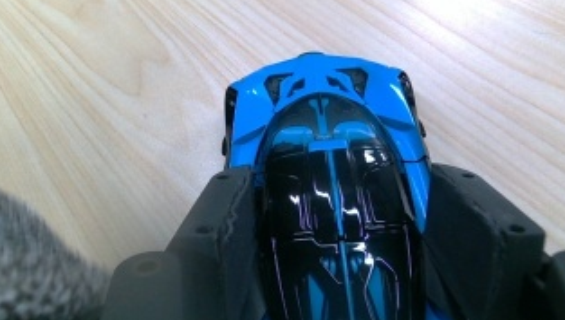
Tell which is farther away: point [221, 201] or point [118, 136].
Point [118, 136].

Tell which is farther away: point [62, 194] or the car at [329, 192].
Point [62, 194].

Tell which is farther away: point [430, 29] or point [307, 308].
Point [430, 29].

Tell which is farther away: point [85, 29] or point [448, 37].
Point [85, 29].

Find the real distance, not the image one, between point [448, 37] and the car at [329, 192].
0.13 metres or so.

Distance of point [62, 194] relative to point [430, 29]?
My estimate is 0.18 metres.

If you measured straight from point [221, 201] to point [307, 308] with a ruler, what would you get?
Close to 0.03 metres.

